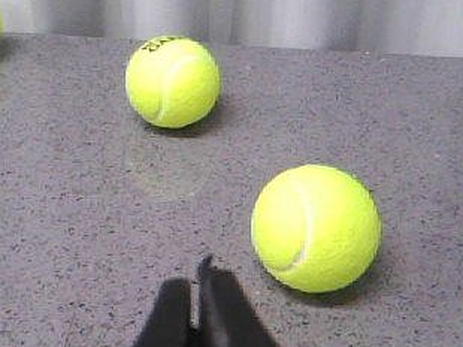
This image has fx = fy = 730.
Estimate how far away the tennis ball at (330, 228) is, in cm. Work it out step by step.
Real size ≈ 6.7 cm
Edges: (251, 228), (381, 228)
Size in the image = 381 - 251 = 130 px
Depth = focal length · real size / size in the image = 730 · 6.7 / 130 = 37.6 cm
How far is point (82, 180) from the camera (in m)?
0.48
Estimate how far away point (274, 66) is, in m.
0.64
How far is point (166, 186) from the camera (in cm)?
47.7
